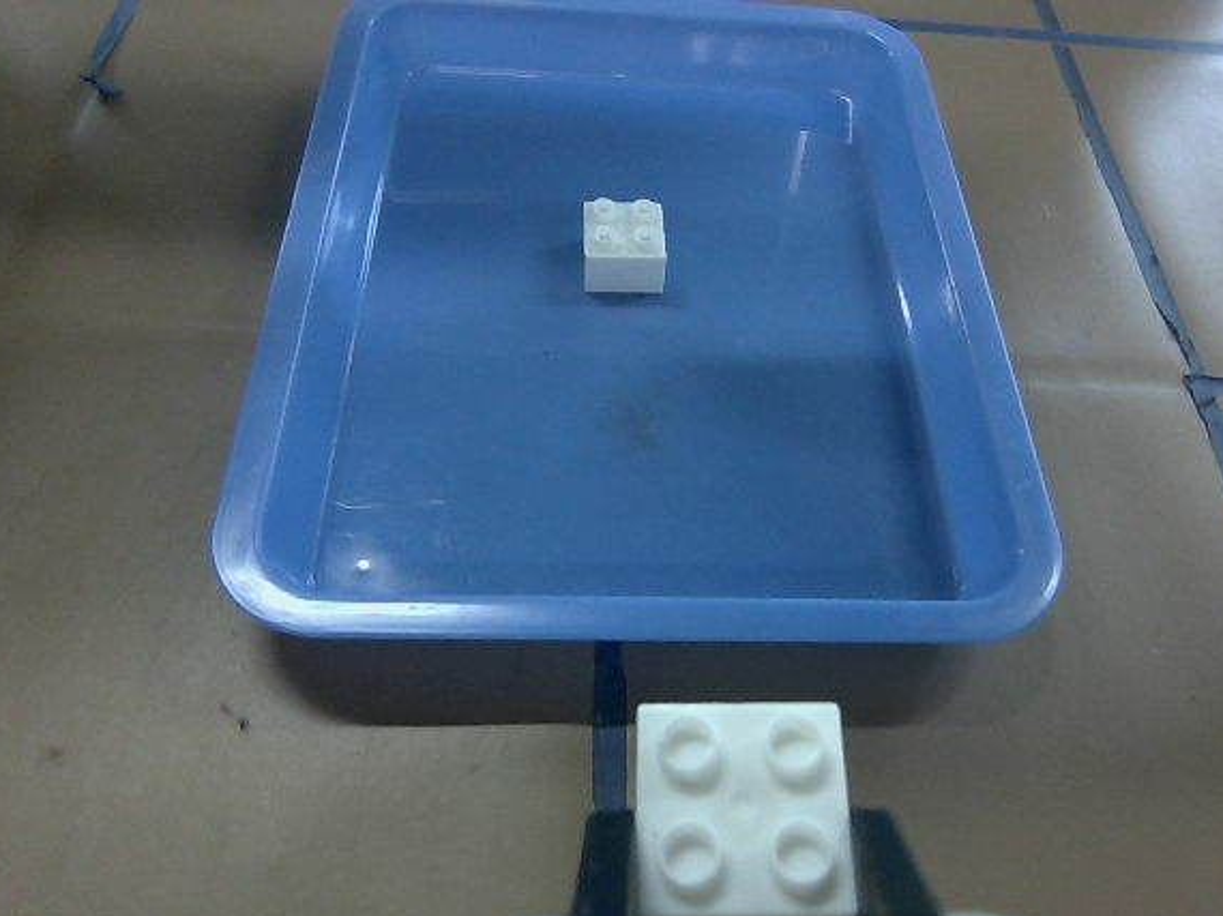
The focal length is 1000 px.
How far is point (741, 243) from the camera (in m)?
0.43
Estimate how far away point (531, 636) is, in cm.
28.9
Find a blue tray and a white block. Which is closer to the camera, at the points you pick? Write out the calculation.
Blue tray: at (779, 449), depth: about 37.1 cm
White block: at (741, 794), depth: about 14.8 cm
Compare the depths: 14.8 < 37.1
Closer: white block
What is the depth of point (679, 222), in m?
0.43
